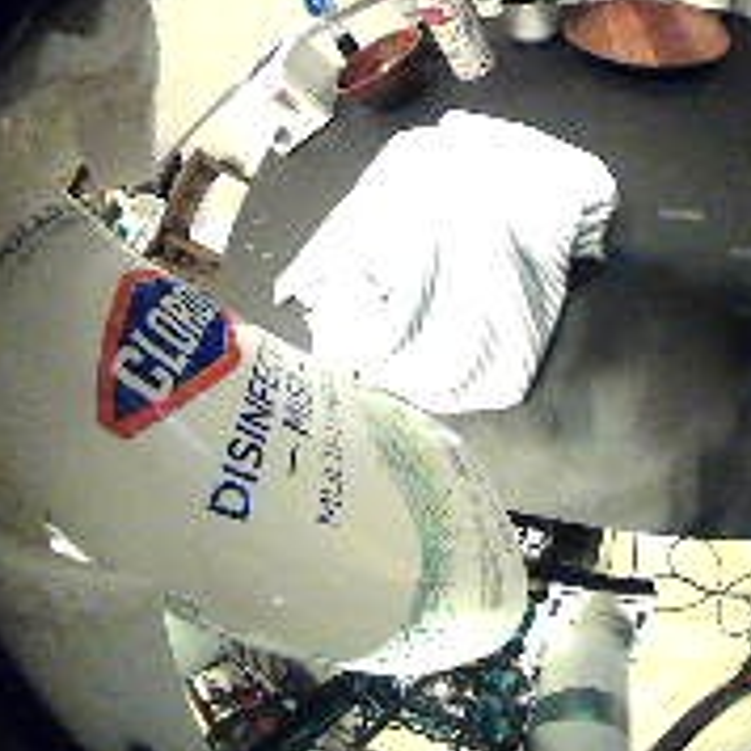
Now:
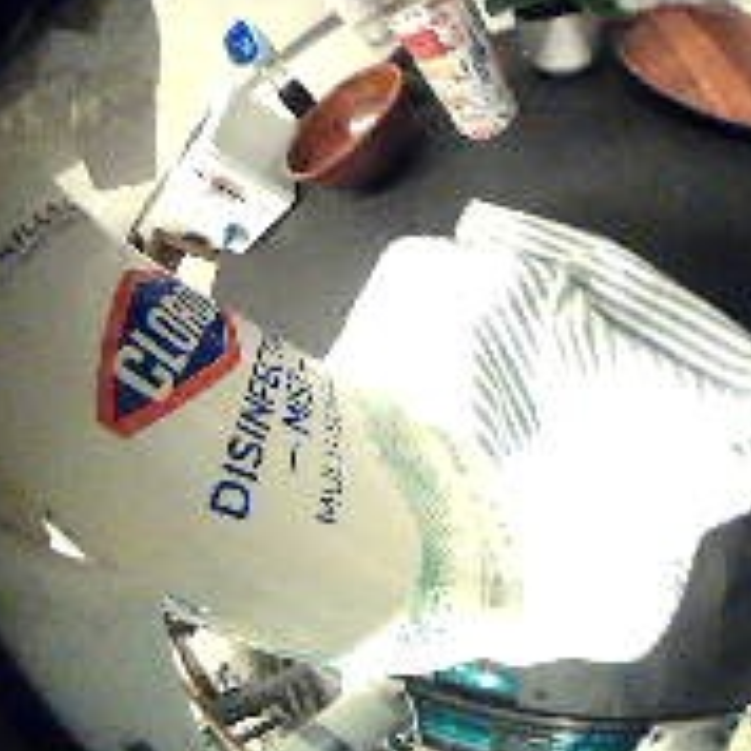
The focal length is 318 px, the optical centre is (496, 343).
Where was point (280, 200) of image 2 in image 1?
[322, 115]
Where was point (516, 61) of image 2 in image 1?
[499, 32]
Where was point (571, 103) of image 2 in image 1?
[533, 60]
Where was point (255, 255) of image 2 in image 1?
[294, 155]
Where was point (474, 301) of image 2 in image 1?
[439, 150]
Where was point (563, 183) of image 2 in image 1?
[513, 103]
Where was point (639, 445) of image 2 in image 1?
[515, 210]
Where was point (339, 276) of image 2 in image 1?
[358, 159]
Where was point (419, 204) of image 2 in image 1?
[421, 116]
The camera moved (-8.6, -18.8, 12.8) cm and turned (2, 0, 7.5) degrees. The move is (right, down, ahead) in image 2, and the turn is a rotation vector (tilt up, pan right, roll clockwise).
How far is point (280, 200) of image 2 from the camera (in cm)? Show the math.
In image 1: (322, 115)
Lens distortion: too large to triangulate
Depth ≈ 41.3 cm
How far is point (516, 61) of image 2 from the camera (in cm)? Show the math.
In image 1: (499, 32)
Lens distortion: too large to triangulate
Depth ≈ 35.1 cm
